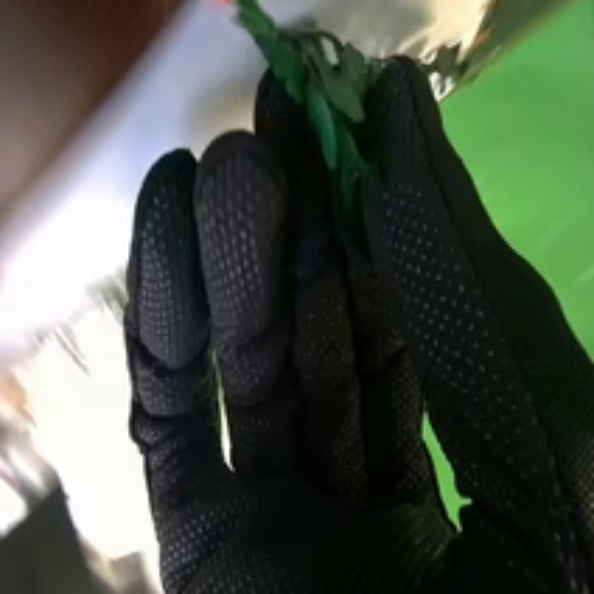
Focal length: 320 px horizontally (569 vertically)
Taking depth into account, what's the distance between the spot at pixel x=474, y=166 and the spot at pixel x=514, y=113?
It comes to 5.9 in.

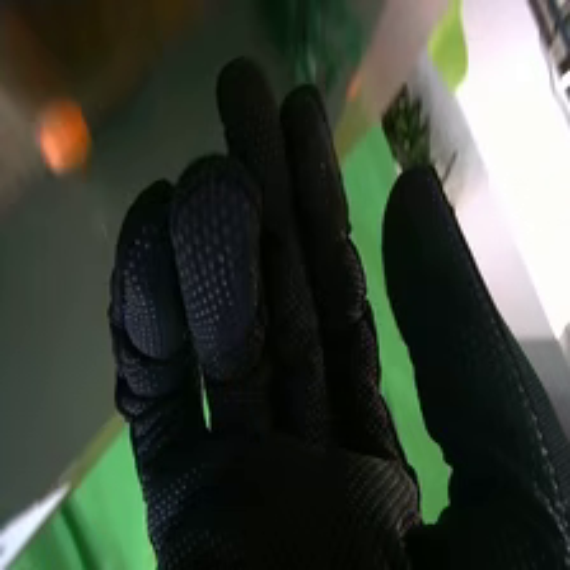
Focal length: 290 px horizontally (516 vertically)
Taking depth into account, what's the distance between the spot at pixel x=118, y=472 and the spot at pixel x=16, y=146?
It comes to 54.3 in.

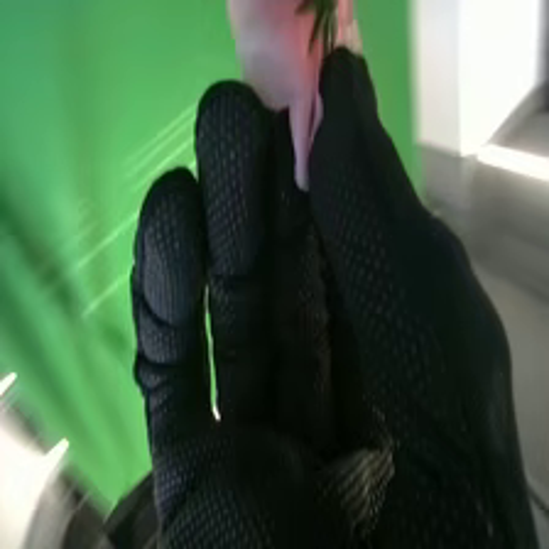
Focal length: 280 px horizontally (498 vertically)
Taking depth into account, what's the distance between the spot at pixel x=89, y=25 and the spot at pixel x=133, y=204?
It comes to 13.6 in.

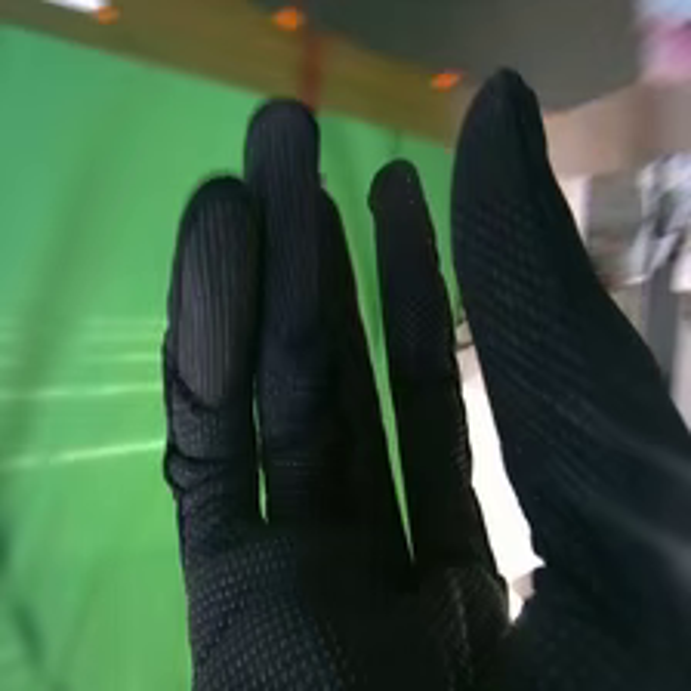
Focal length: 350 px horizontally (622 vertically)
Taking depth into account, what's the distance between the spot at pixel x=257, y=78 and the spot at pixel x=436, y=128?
It comes to 8.7 in.

